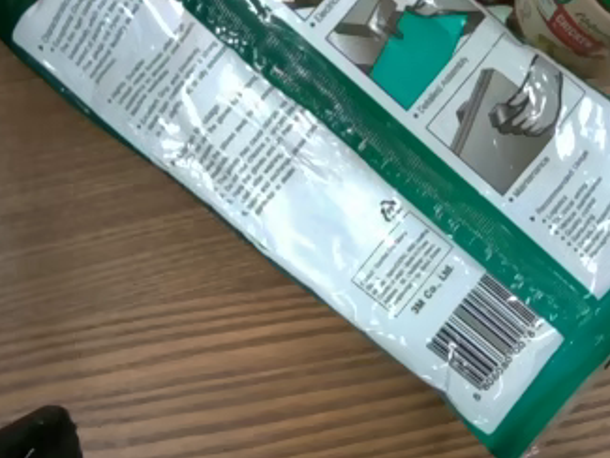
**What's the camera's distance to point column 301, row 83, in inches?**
8.5

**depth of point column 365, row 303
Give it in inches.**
8.9

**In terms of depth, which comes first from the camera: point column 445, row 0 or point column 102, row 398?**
point column 445, row 0

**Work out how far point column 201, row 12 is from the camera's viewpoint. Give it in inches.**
8.6

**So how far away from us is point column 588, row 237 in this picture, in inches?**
8.7

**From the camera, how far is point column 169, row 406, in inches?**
10.0

